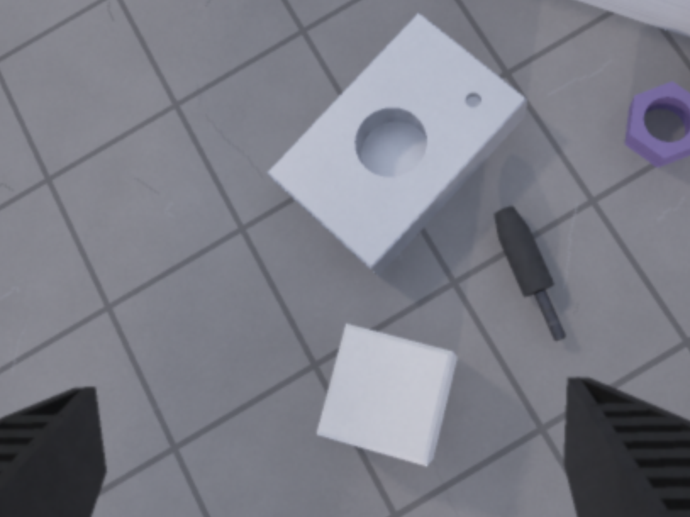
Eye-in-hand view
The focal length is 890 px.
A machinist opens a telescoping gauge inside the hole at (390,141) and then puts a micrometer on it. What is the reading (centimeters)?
2
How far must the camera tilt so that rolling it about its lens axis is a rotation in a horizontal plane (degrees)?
13
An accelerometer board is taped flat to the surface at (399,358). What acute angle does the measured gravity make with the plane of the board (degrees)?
90
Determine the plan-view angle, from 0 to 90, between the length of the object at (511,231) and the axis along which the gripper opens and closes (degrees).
70
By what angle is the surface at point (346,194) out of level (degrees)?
0
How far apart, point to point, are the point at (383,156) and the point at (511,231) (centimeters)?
4
